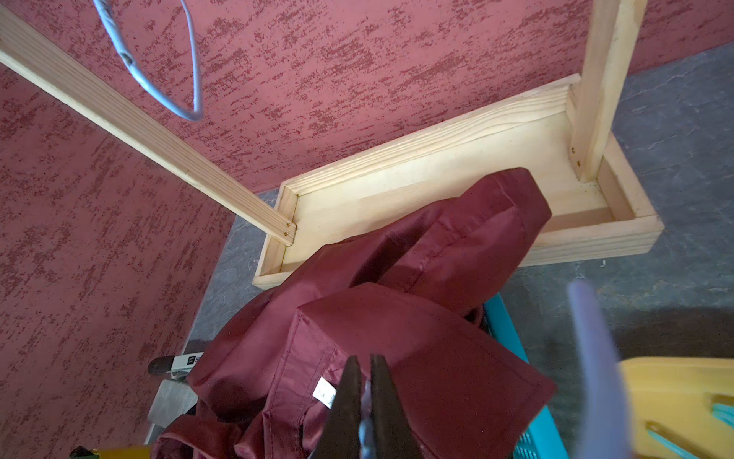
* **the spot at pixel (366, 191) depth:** 21 inches.
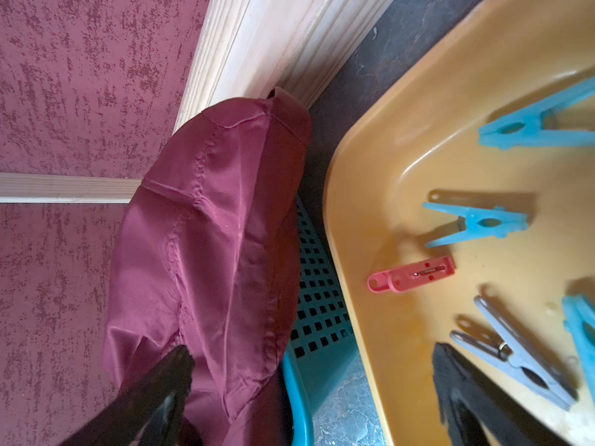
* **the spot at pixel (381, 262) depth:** 7 inches.
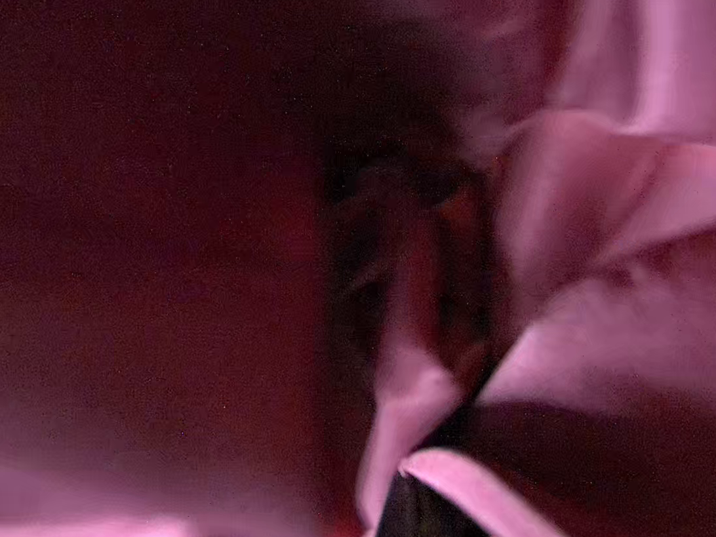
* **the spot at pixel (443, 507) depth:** 3 inches.
